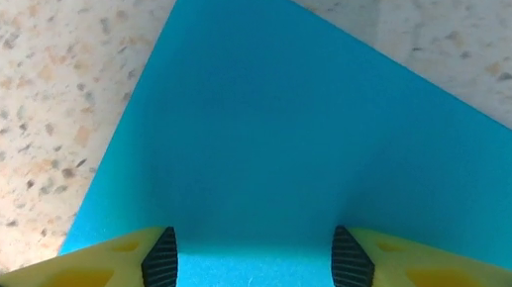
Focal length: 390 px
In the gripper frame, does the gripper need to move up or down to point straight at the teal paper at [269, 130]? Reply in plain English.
In the gripper's own frame, the vertical direction toward the teal paper at [269, 130] is up.

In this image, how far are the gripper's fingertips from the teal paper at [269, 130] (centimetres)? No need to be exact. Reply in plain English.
Measured from the fingertips, the teal paper at [269, 130] is 3 cm away.

